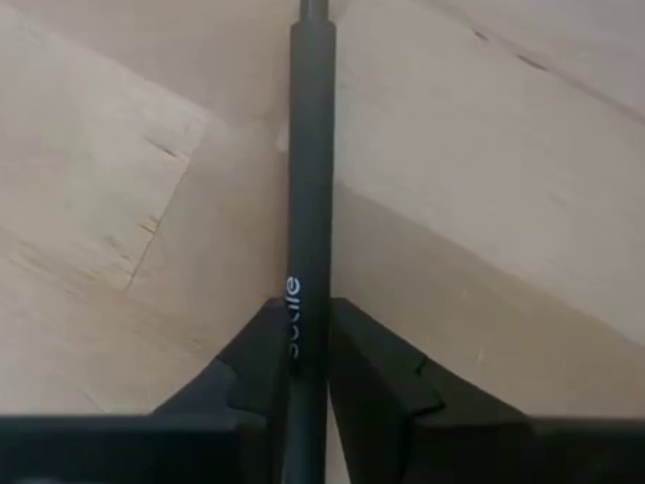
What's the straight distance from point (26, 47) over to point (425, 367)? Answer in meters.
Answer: 0.105 m.
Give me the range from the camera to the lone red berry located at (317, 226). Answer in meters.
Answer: No lone red berry in view, so I can't say.
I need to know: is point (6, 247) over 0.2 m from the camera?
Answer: No.
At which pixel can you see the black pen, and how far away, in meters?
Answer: (308, 192), 0.098 m
